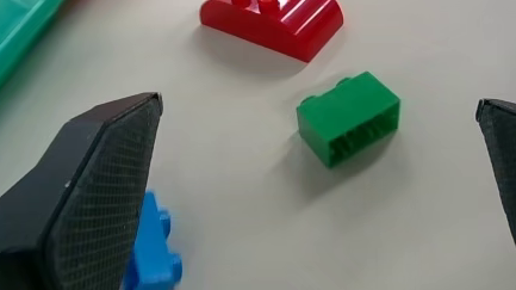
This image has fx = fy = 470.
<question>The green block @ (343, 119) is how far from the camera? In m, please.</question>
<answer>I'd say 0.162 meters.</answer>
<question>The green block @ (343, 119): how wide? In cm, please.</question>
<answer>About 2.4 centimeters across.</answer>
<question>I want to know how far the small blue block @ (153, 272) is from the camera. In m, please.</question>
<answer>Its depth is about 0.124 meters.</answer>
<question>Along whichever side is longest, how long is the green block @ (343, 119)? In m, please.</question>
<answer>Around 0.035 meters, longest side.</answer>
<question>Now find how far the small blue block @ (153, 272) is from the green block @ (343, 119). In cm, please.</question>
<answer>Estimated: 7.7 centimeters.</answer>
